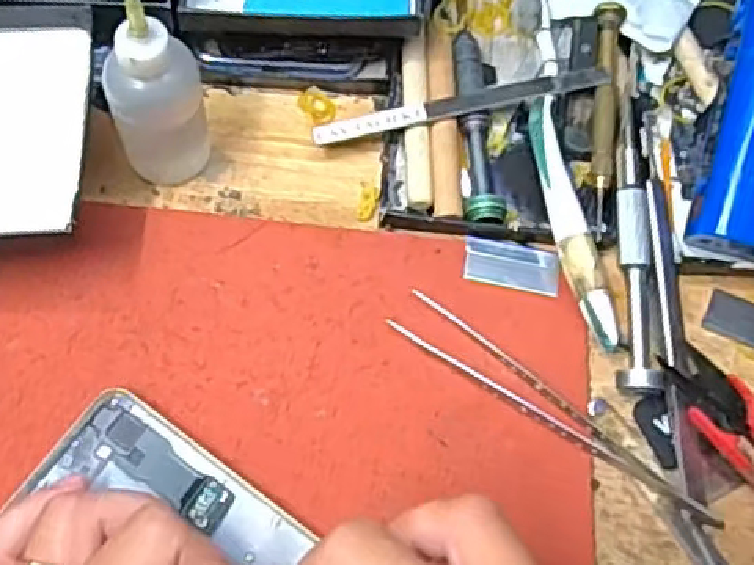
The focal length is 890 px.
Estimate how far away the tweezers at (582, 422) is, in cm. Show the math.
Opposite edges: (403, 326), (704, 525)
True span across the view ≈ 13.6 cm
Span in pixels = √((704 − 403)² + (525 − 326)²) = 361 px
Distance from the camera = focal length × true span / span in pixels = 890 × 13.6 / 361 = 33.5 cm
